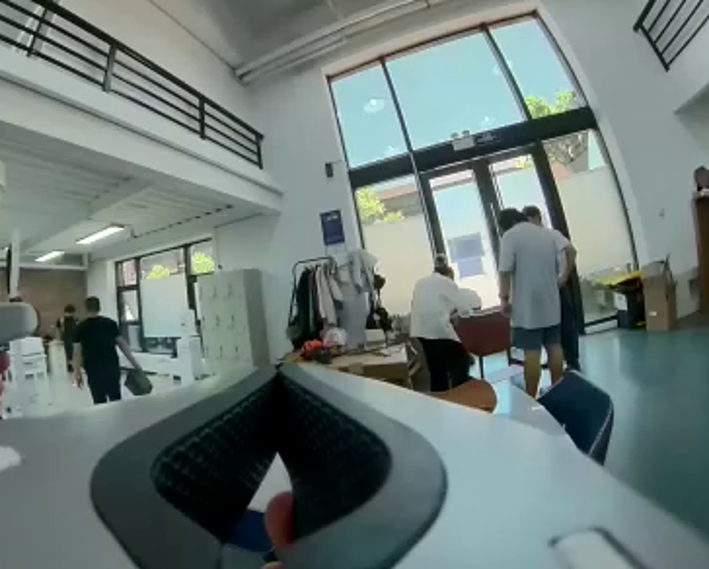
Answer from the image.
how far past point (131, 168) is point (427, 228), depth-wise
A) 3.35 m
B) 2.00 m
B) 2.00 m
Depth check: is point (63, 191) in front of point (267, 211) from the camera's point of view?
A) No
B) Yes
B) Yes
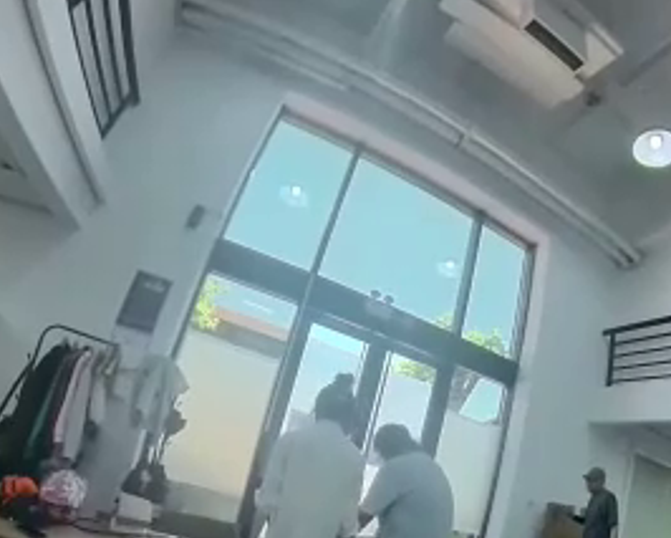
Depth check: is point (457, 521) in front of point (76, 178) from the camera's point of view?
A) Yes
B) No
B) No
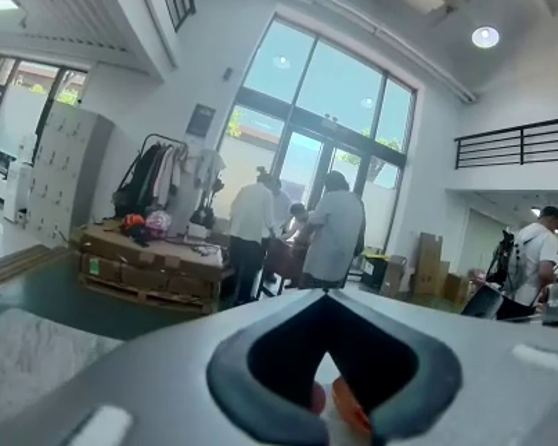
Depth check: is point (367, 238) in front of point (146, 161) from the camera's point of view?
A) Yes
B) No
B) No
